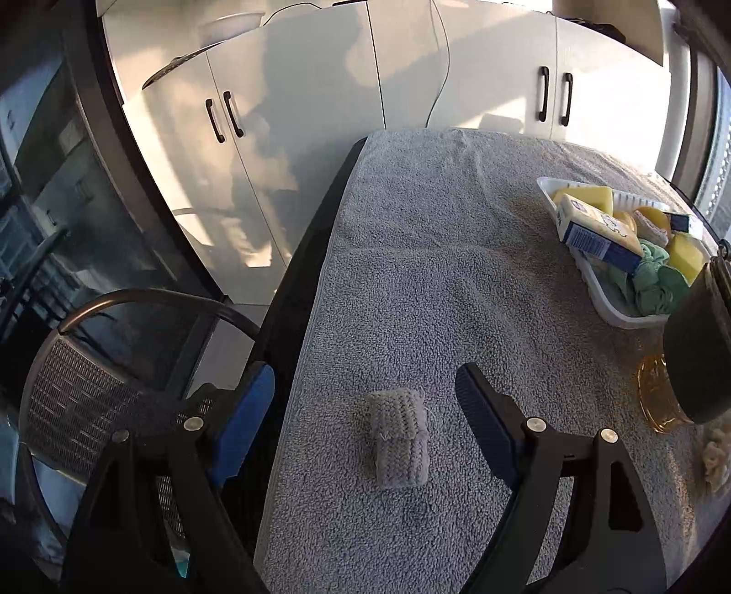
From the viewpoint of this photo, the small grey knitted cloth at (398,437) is 4.9 inches away.
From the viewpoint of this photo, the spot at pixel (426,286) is 8.3 inches away.
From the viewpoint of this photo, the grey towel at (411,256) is 8.9 inches away.
